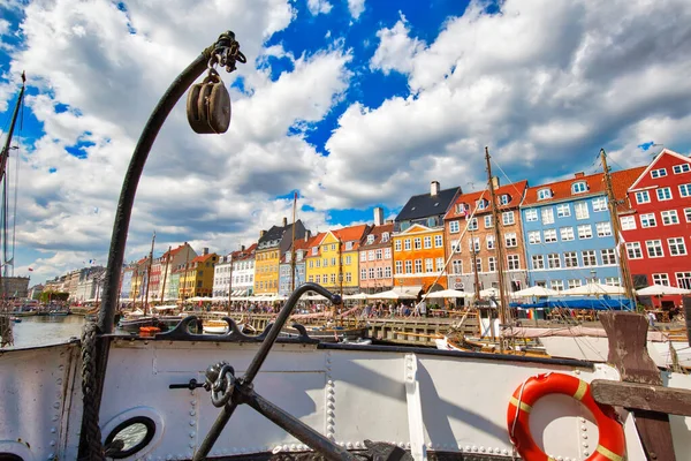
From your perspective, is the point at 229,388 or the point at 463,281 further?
the point at 463,281

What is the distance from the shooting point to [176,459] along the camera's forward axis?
8.31 feet

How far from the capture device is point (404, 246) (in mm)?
42188

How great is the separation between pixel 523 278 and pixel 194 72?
36.9m

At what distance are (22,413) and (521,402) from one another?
3.65 meters

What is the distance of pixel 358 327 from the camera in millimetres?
24984

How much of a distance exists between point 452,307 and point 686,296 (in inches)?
1236

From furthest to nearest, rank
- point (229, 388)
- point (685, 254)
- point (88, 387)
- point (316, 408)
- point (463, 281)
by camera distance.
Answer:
point (463, 281)
point (685, 254)
point (316, 408)
point (88, 387)
point (229, 388)

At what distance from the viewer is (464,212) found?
3772cm

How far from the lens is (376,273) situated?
44.5 m

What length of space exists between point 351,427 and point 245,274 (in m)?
64.3

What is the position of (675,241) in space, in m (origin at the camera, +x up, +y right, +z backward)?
(-0.89, 26.83, -27.97)

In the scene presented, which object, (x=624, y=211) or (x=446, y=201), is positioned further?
(x=446, y=201)

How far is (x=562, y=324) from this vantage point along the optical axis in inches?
835

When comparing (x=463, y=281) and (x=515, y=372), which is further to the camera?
(x=463, y=281)

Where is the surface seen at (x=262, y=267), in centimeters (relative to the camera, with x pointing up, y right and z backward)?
(-665, -1483, -6109)

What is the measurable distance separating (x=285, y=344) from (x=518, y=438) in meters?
2.23

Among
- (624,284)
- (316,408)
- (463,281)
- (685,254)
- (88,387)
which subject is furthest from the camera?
(463,281)

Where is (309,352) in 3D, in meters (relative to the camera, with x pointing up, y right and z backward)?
(-1.07, -0.32, -3.02)

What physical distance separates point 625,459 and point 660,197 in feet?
120

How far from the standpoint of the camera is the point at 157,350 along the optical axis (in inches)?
101

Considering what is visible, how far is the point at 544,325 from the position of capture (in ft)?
67.9

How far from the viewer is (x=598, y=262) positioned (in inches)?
1210
